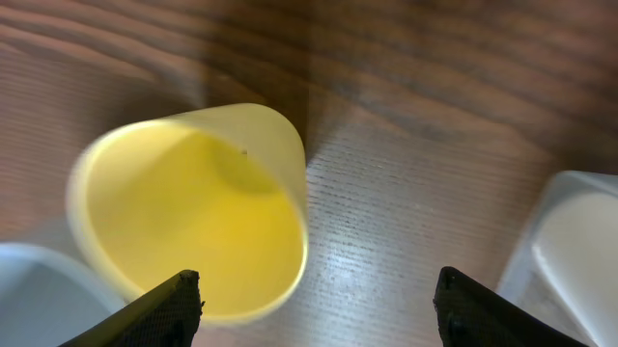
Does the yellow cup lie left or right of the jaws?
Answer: Left
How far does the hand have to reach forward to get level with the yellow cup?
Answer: About 2.3 inches
